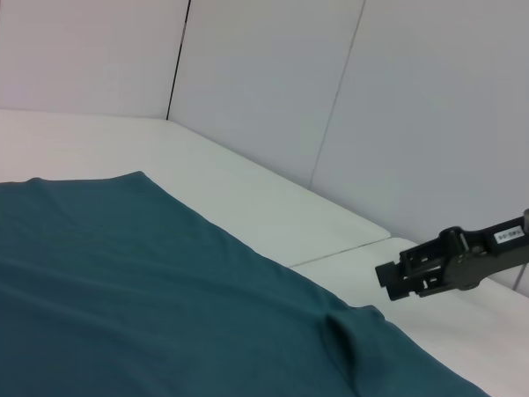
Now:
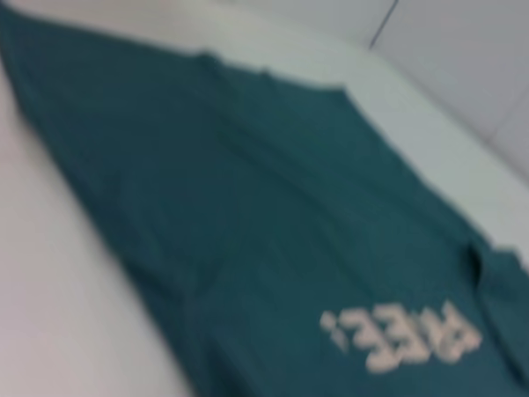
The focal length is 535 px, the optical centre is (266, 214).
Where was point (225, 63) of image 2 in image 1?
out of view
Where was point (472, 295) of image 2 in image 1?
[346, 383]
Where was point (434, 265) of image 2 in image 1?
[293, 361]
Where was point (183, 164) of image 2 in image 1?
out of view
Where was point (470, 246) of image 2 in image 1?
[327, 316]
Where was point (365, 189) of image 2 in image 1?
[189, 288]
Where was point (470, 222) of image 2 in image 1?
[318, 284]
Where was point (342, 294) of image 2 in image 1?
out of view
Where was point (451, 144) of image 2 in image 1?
[276, 197]
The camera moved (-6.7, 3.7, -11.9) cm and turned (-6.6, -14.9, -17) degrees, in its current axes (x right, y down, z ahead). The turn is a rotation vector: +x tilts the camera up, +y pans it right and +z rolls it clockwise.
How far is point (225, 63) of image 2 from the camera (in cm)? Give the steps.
Same point in image 1: out of view, so can't triangulate
Estimated depth ≈ 75.4 cm
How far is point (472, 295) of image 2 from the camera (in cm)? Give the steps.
Same point in image 1: (346, 383)
Lens distortion: small
Corrected for the turn = (346, 383) rotated by (6.6, 14.9, 17) degrees = (443, 363)
Disparity in y = 363 - 295 = 68 px
Pixels from centre = 363 - 214 = 149 px
Depth = (focal length * move down - pixels from centre * move ahead) / disparity = (535 * 3.7 - 149 * (-11.9)) / 68 = (1979.5 - (-1773.1)) / 68 = 3752.6 / 68 = 55.2 cm
